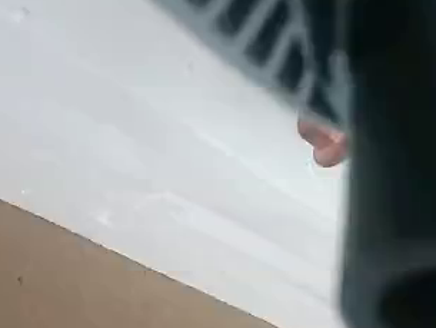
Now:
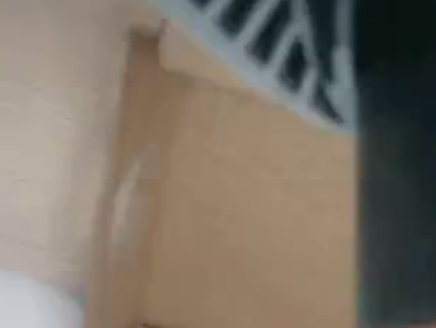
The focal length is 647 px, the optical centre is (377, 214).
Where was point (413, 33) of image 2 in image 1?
moved
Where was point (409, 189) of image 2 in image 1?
moved
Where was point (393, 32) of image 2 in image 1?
moved
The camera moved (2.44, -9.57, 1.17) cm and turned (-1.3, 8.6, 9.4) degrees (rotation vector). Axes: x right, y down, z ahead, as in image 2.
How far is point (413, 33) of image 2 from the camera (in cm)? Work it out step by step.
In image 1: it moved, so can't triangulate
Estimated depth ≈ 10.8 cm
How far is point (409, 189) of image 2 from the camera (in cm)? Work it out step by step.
In image 1: it moved, so can't triangulate
Estimated depth ≈ 10.3 cm
